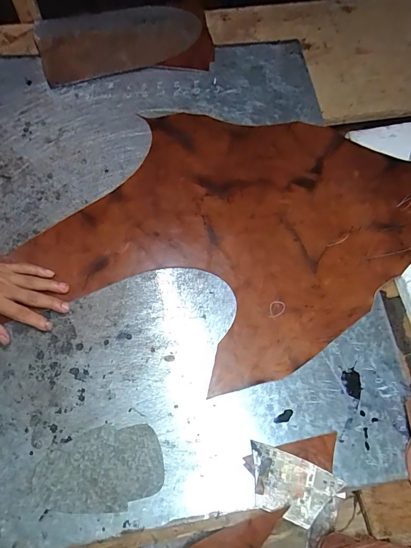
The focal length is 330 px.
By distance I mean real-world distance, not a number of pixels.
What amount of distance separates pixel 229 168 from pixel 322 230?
176 mm

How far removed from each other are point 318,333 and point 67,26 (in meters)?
0.695

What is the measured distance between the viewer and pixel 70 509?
1.145 feet

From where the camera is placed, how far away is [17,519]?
0.336 metres

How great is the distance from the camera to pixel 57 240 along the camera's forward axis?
485 mm

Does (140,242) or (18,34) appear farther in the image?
(18,34)

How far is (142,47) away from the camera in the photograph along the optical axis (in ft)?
2.148

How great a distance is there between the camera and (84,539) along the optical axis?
33.7cm

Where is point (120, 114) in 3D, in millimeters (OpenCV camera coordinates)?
(-146, -265, 595)

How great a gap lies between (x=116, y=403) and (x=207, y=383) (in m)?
0.123

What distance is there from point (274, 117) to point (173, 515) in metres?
0.631

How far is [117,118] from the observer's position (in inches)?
23.23

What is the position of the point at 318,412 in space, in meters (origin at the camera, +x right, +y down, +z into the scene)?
(0.152, 0.190, 0.434)

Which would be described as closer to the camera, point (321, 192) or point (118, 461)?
point (118, 461)

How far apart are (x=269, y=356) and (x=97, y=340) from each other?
240mm

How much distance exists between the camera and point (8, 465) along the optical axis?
1.182ft

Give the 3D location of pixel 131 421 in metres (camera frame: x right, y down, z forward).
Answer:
(-0.096, 0.192, 0.401)

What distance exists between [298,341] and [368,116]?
0.448 meters

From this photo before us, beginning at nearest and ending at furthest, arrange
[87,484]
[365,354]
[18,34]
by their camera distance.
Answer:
1. [87,484]
2. [365,354]
3. [18,34]

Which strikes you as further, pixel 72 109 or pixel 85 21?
pixel 85 21

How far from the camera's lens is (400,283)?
1.672 feet

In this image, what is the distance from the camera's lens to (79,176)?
536 millimetres

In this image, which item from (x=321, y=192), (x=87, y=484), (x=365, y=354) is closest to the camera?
(x=87, y=484)
